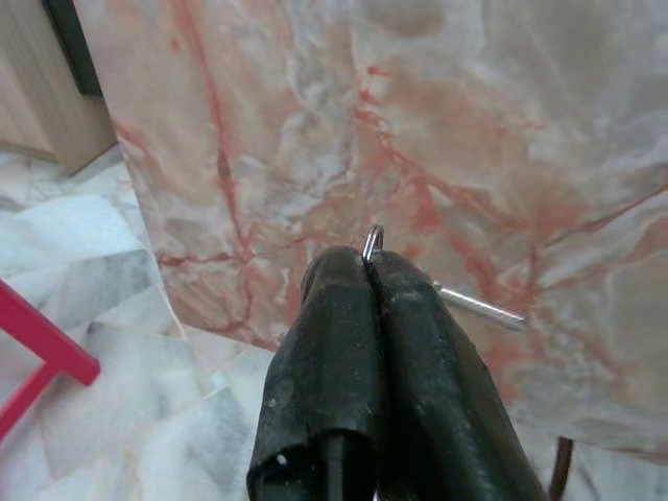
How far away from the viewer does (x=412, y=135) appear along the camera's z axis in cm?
36.6

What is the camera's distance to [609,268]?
0.393m

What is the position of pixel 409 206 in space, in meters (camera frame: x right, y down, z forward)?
(0.076, -0.039, 0.413)

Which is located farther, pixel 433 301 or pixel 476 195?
pixel 476 195

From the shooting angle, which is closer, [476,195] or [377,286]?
[377,286]

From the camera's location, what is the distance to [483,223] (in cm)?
40.1

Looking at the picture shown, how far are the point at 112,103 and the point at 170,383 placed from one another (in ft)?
2.046

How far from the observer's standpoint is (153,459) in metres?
0.780

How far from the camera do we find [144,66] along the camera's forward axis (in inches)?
15.94

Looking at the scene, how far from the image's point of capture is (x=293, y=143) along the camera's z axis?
0.408 meters

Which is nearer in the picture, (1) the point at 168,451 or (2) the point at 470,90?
(2) the point at 470,90

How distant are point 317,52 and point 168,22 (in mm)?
141

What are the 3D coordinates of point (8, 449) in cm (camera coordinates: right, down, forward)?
(-61.1, 38.5, 79.1)

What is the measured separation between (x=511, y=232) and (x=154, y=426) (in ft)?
2.504

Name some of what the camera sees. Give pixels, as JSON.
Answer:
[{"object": "small silver metal key", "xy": [474, 305]}]

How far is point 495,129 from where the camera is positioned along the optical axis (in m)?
0.341

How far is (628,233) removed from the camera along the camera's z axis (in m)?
0.365

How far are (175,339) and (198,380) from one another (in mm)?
120
